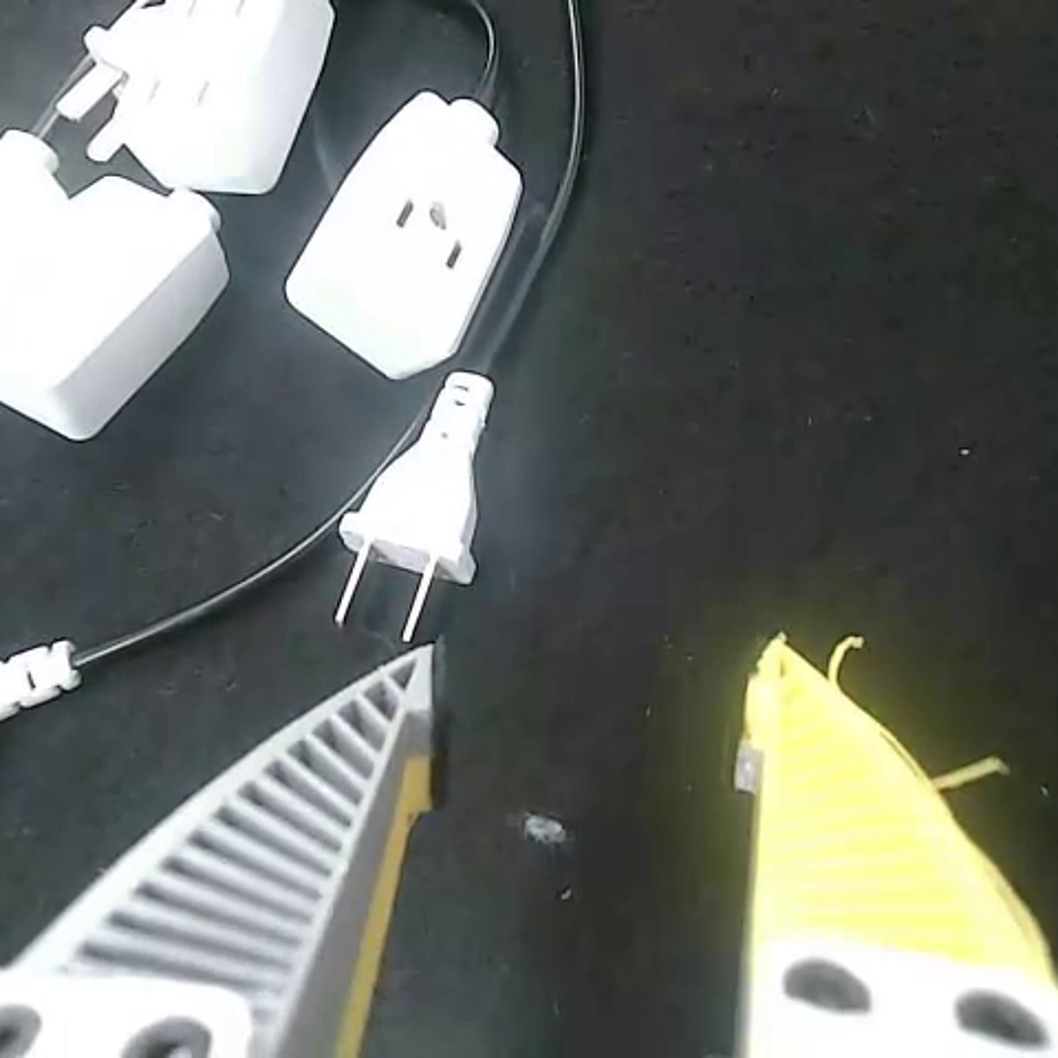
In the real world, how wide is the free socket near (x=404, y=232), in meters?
Something like 0.032 m.
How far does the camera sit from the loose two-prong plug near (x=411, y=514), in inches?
About 6.9 in from the camera.
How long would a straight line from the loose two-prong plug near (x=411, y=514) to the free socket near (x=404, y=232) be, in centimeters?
My estimate is 5.2 cm.
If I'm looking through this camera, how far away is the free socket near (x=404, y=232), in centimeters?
Maybe 18.4 cm.
